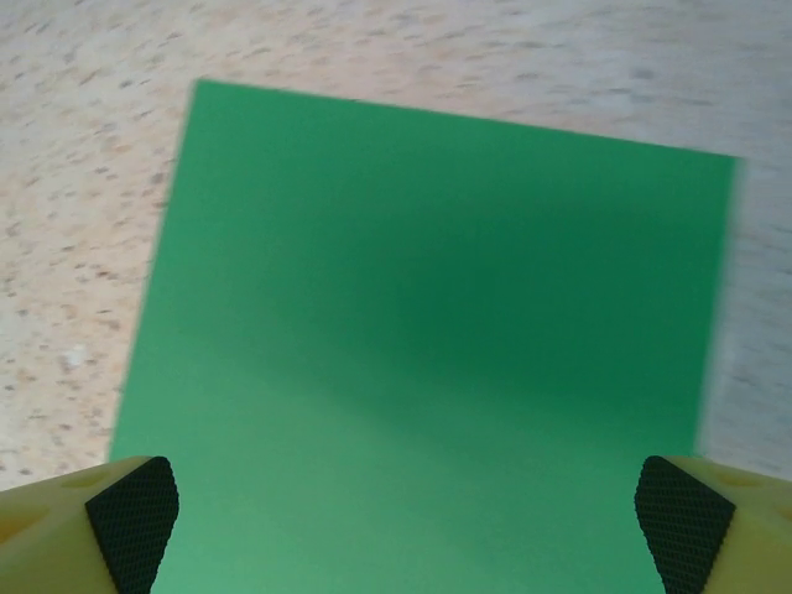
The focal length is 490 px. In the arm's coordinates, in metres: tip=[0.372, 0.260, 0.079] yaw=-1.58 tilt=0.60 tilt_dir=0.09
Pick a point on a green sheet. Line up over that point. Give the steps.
Green sheet: pixel (425, 333)
Going straight down, the gripper lands at: (418, 436)
Offset right in the picture ≈ 0.003 m
Offset up in the picture ≈ 0.034 m
Picture right, in the arm's axes = (cos(yaw), sin(yaw)) = (cos(-1.58), sin(-1.58)) = (-0.009, -1.000)
Picture up, in the arm's axes = (-sin(yaw), cos(yaw)) = (1.000, -0.009)
Move = offset right * picture right + offset up * picture up = 0.003 * (-0.009, -1.000) + 0.034 * (1.000, -0.009) = (0.034, -0.003) m
New position = tip + move = (0.372, 0.260) + (0.034, -0.003) = (0.406, 0.257) m
Length of the move = sqrt(0.034^2 + (-0.003)^2) = 0.034 m
Lined up already (within 0.02 m)? 0.034 >= 0.02, so no
